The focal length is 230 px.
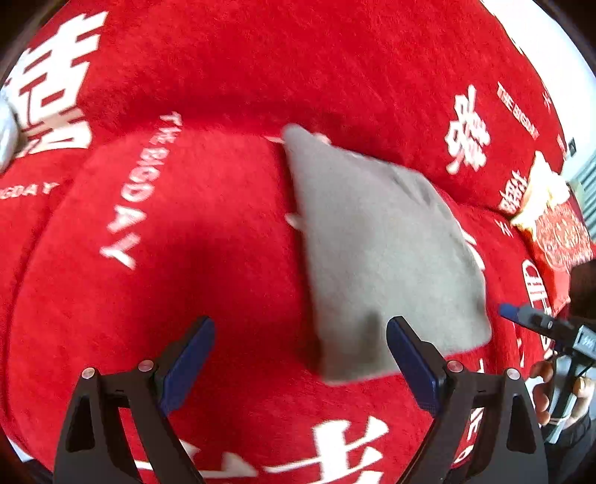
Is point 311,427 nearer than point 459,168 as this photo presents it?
Yes

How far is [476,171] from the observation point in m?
0.405

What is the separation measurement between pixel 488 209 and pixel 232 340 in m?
0.757

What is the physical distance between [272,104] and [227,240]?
0.216 m

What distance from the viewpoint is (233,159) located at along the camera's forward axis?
24.8cm

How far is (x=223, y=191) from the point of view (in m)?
0.212

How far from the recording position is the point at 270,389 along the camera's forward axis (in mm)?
128

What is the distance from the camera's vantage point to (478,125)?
13.24 inches

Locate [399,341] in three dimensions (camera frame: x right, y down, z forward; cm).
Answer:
(4.8, 4.2, 9.9)

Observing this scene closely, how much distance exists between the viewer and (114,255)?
0.465ft

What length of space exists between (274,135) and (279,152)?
0.055m

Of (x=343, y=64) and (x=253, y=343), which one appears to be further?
(x=343, y=64)

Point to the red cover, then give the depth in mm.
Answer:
[209, 209], 194 mm

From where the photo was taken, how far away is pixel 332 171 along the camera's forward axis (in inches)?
8.17

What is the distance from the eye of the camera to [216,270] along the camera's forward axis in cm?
16.4

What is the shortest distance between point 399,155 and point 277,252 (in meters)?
0.319

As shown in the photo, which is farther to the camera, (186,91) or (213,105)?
(213,105)

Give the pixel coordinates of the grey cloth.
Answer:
[384,253]

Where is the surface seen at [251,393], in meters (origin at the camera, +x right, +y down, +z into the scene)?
(-0.031, 0.087, 0.122)
